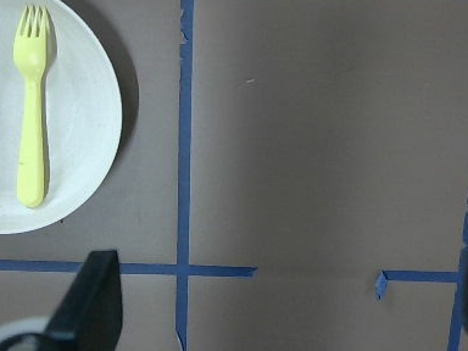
Is the yellow fork at 33,122 less than 6.4 inches from the gripper's fingertips? (yes/no)
Answer:
No
